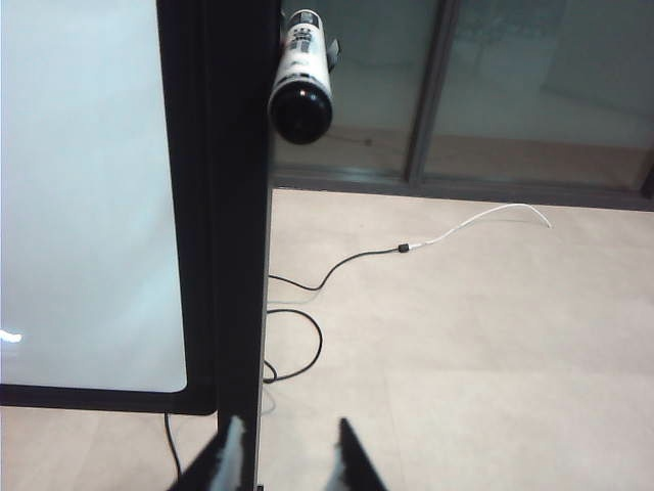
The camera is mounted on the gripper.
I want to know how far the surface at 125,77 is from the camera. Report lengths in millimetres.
~152 millimetres
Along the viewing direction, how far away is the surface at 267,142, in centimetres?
~15.2 centimetres
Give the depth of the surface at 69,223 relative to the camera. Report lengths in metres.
~0.180 metres
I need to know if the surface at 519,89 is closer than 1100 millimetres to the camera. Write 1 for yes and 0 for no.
0
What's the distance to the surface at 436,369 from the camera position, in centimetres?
~120.7 centimetres
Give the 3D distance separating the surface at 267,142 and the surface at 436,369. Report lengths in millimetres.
~1152 millimetres
